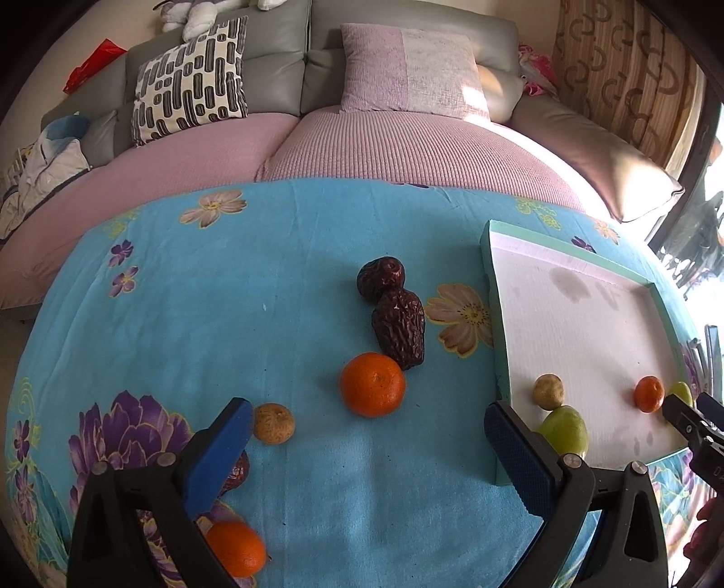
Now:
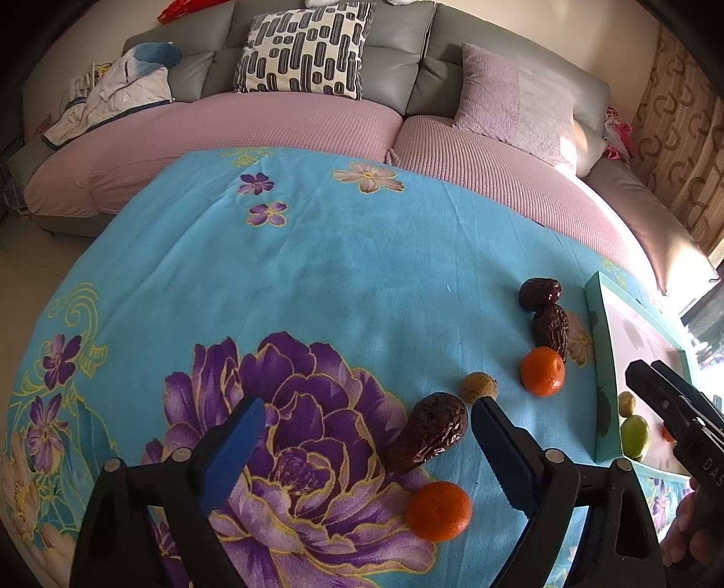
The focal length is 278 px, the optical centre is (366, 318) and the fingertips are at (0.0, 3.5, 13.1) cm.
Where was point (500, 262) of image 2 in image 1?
[340, 253]
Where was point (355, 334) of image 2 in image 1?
[169, 382]
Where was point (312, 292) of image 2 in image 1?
[146, 348]
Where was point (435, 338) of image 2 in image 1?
[238, 369]
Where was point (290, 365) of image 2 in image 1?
[127, 419]
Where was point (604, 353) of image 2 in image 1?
[497, 328]
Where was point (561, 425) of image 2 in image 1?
[418, 448]
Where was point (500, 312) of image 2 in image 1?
[327, 317]
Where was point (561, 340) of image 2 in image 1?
[404, 334]
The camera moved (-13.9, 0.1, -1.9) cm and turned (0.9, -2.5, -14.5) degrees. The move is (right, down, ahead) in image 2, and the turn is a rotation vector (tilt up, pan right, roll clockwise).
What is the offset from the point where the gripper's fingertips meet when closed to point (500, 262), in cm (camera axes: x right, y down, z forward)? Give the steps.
Match in image 1: (340, 253)
Lens distortion: too large to triangulate
Depth ≈ 26.6 cm
Right of the camera ≈ 14.1 cm
Down from the camera ≈ -6.0 cm
From the fingertips = (right, down, depth) - fingertips = (14.1, -6.0, 26.6) - (0.0, 3.5, 13.1) = (14.1, -9.5, 13.5) cm
Is that point where the fingertips would close? no
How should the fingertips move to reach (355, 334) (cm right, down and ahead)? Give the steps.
Match in image 1: (169, 382)
Lens distortion: too large to triangulate
Depth ≈ 18.9 cm
Right of the camera = (x - centre x) * depth / focal length = (355 - 366) * 18.9 / 278 = -0.7 cm
Down from the camera = (y - centre y) * depth / focal length = (334 - 318) * 18.9 / 278 = 1.1 cm
From the fingertips = (right, down, depth) - fingertips = (-0.7, 1.1, 18.9) - (0.0, 3.5, 13.1) = (-0.7, -2.4, 5.8) cm
Is that point where the fingertips would close? no
